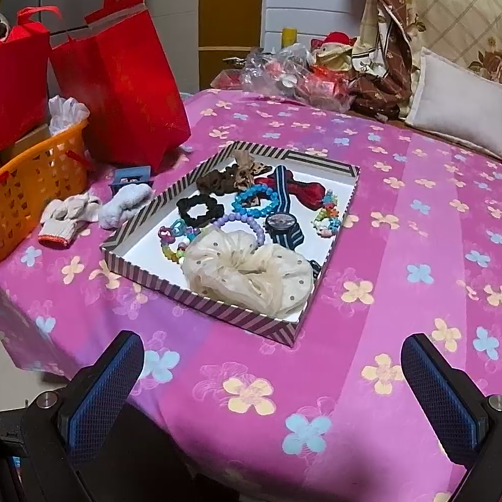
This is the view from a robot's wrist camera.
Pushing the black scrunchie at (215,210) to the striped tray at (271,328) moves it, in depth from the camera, closer
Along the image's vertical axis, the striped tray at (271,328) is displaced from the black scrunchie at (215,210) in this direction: down.
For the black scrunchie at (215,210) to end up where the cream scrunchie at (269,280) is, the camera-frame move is 70 mm to the right, 80 mm down and 109 mm back.
